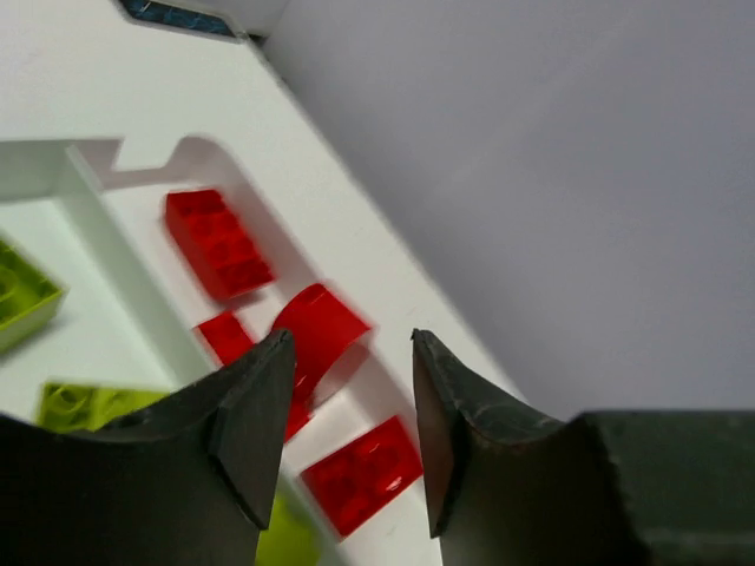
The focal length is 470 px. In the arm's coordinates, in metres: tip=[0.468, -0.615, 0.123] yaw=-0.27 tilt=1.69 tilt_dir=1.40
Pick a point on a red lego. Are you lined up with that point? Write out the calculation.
Red lego: pixel (360, 478)
Where the gripper would land if lowered straight down: (225, 449)
Gap right in the image ~ 0.057 m
Gap up in the image ~ -0.003 m
Image right, in the arm's axes = (cos(yaw), sin(yaw)) = (cos(-0.27), sin(-0.27)) = (0.964, -0.267)
Image up, in the arm's axes = (-sin(yaw), cos(yaw)) = (0.267, 0.964)
Move = gap right * image right + gap up * image up = 0.057 * (0.964, -0.267) + (-0.003) * (0.267, 0.964) = (0.054, -0.018) m
New position = tip + move = (0.468, -0.615) + (0.054, -0.018) = (0.522, -0.633) m
Distance to move = sqrt(0.054**2 + (-0.018)**2) = 0.057 m
Lined up (within 0.02 m)? 0.057 >= 0.02, so no
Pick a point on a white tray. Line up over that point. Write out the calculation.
White tray: pixel (394, 537)
Where the gripper would land if lowered straight down: (225, 449)
Gap right in the image ~ 0.095 m
Gap up in the image ~ -0.013 m
Image right, in the arm's axes = (cos(yaw), sin(yaw)) = (cos(-0.27), sin(-0.27)) = (0.964, -0.267)
Image up, in the arm's axes = (-sin(yaw), cos(yaw)) = (0.267, 0.964)
Move = gap right * image right + gap up * image up = 0.095 * (0.964, -0.267) + (-0.013) * (0.267, 0.964) = (0.088, -0.038) m
New position = tip + move = (0.468, -0.615) + (0.088, -0.038) = (0.556, -0.653) m
Distance to move = sqrt(0.088**2 + (-0.038)**2) = 0.096 m
Lined up to begin with (within 0.02 m)? 0.096 >= 0.02, so no
